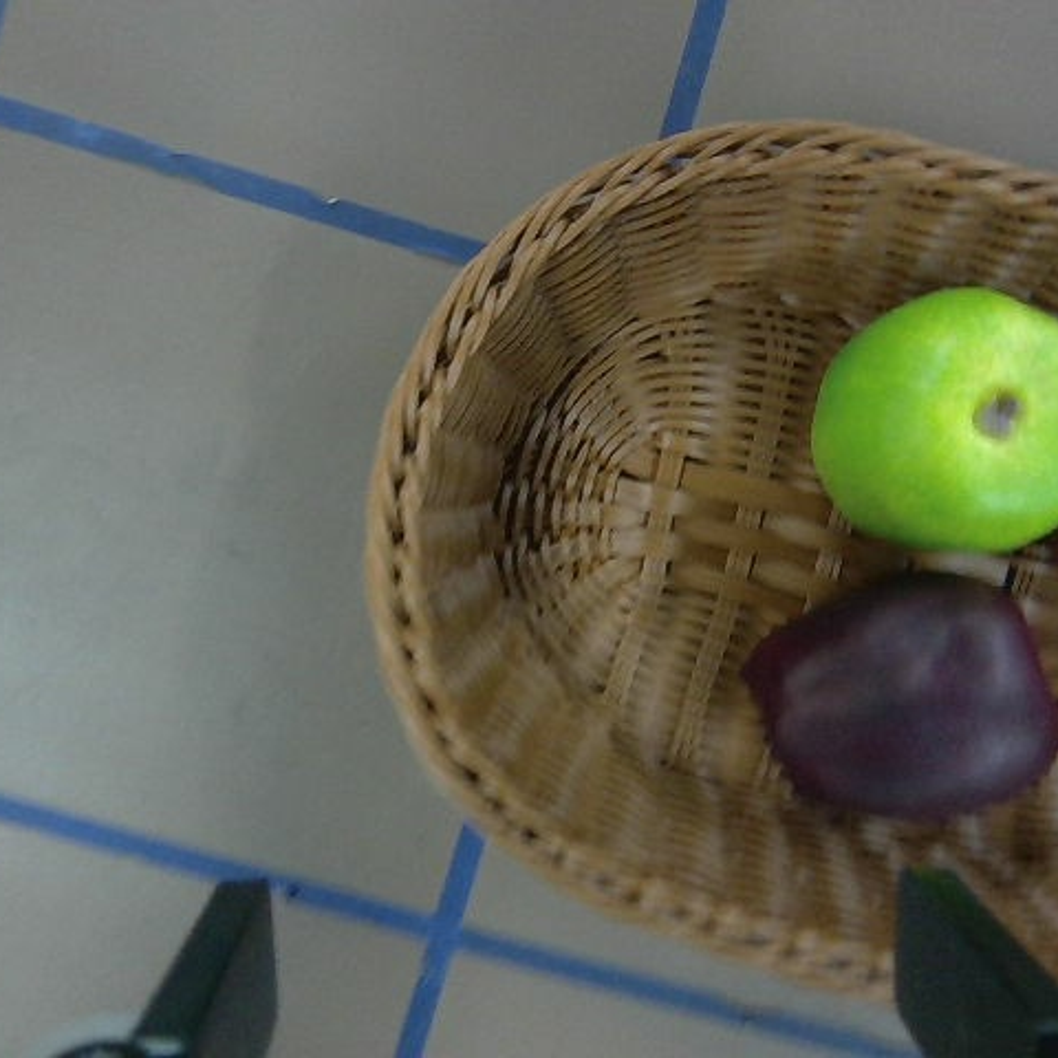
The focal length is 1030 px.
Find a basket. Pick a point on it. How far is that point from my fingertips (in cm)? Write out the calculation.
Where the fingertips would meet: at (578, 898), depth ≈ 16.0 cm
Basket: at (598, 516), depth ≈ 34.8 cm
Ahead = object depth − fingertip depth = 34.8 − 16.0 = 18.8 cm
Right of the fingertips ≈ 2.1 cm
Down from the fingertips ≈ -6.2 cm
Total distance = √(ahead² + right² + down²) = √(18.8² + 2.1² + (-6.2)²) = 19.9 cm
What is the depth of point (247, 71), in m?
0.347
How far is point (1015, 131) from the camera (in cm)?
35.0
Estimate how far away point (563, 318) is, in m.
0.321
